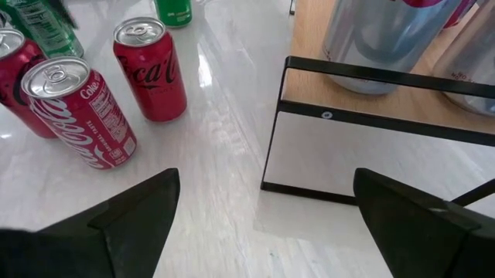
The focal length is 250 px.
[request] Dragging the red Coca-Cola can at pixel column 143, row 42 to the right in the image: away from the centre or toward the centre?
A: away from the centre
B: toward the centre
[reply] B
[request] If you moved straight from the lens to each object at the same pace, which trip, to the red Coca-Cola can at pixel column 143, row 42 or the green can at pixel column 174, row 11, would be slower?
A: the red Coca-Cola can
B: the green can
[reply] B
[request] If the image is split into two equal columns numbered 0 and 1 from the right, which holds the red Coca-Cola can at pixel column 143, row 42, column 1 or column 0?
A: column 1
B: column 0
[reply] A
